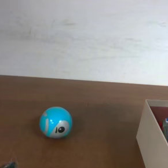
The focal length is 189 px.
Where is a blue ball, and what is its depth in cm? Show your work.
Position in the image: (55, 123)
Edge pixels: (39, 122), (72, 122)
Apparent size = 72 - 39 = 33 px
True size ≈ 5.8 cm
Depth = focal length * true size / apparent size = 189 * 5.8 / 33 = 33.2 cm
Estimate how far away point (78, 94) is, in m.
0.529
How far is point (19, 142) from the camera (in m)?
0.343
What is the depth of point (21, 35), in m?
0.526
